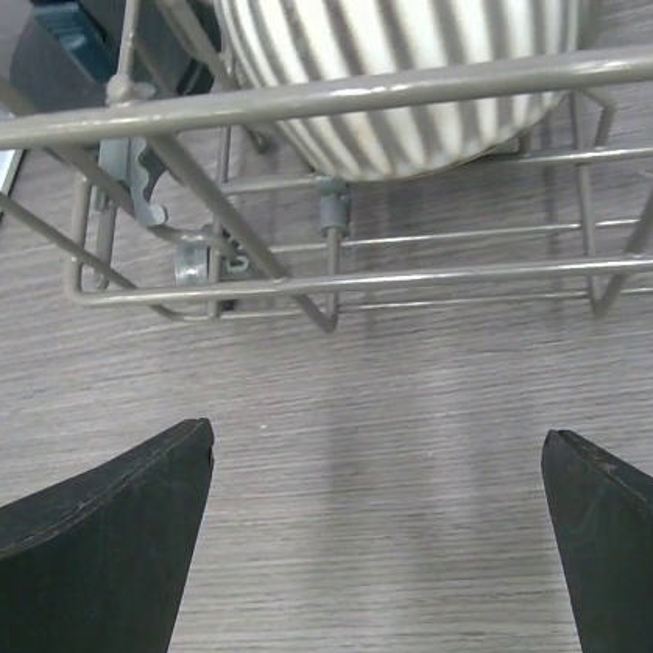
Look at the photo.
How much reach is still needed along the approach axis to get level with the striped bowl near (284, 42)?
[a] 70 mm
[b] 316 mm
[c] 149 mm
a
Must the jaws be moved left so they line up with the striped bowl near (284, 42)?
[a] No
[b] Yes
b
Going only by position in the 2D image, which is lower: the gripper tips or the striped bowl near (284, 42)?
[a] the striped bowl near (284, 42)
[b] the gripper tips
b
